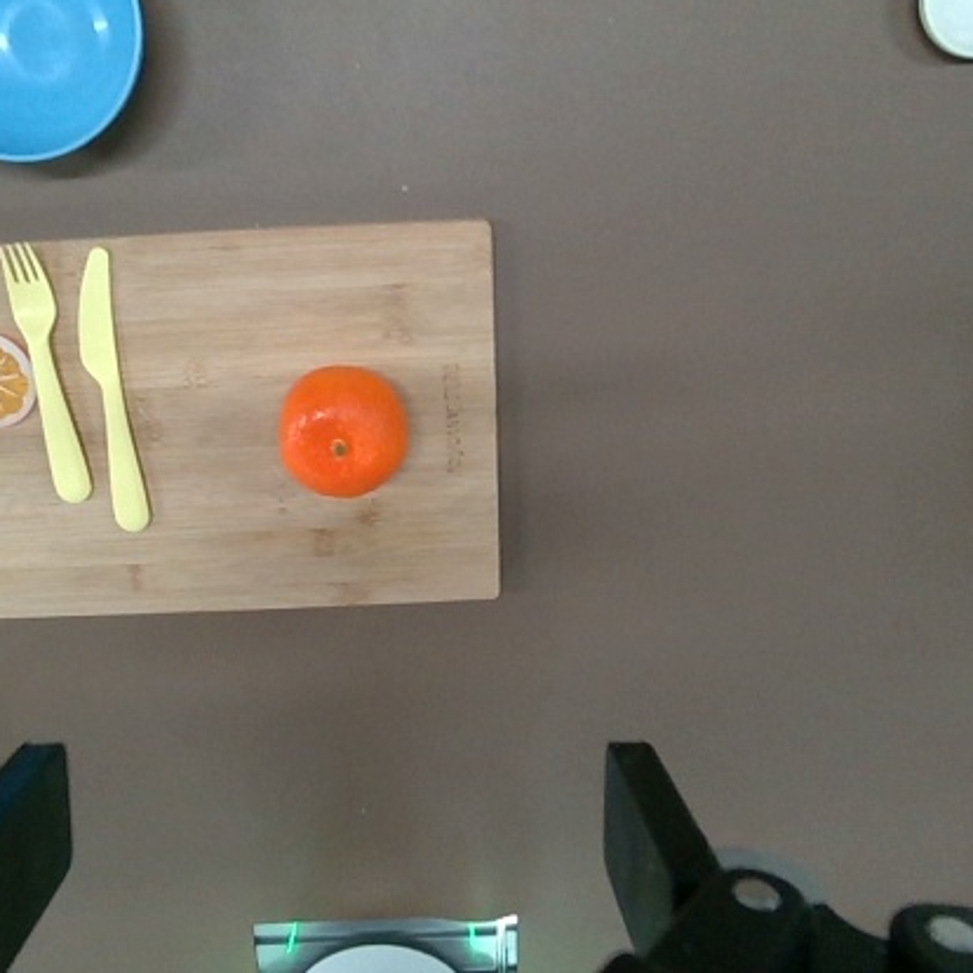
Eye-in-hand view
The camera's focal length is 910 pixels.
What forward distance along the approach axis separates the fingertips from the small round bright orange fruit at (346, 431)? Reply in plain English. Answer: Along the tool axis, the small round bright orange fruit at (346, 431) sits beyond the tool tip by 336 millimetres.
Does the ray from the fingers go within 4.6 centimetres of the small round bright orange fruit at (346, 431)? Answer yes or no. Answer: Yes.
